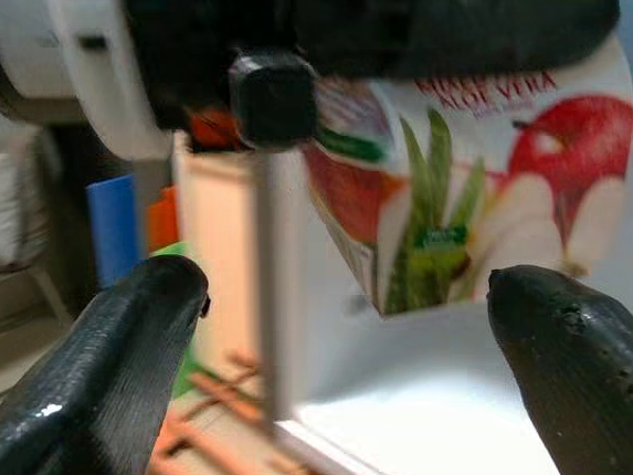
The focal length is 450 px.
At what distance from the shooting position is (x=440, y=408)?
1.024 feet

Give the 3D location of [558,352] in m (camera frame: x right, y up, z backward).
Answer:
(0.041, -0.019, -0.075)

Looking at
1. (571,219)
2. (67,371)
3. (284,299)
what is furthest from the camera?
(284,299)

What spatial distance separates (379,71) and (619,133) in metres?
0.075

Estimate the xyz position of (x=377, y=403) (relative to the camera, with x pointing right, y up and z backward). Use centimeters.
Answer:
(4.3, -11.7, -31.5)

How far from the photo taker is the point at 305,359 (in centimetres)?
29.2

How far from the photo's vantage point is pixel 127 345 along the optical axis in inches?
2.58

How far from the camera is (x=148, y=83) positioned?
0.287 ft

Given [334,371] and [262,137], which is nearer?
[262,137]

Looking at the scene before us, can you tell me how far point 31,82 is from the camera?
0.094 m

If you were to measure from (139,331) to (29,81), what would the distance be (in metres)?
0.063

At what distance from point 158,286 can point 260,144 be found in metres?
0.033

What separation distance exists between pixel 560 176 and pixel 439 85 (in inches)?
1.84

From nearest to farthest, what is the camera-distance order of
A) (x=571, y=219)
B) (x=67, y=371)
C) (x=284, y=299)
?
(x=67, y=371) → (x=571, y=219) → (x=284, y=299)

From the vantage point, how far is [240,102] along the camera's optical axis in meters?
0.083

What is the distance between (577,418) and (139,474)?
0.071m

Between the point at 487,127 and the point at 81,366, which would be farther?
the point at 487,127

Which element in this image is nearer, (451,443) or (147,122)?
(147,122)

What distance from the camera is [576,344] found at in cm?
7.1

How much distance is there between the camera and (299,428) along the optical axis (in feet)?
1.003

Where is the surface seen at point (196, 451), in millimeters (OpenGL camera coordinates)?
(-89, -159, -329)

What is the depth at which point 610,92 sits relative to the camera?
4.65 inches
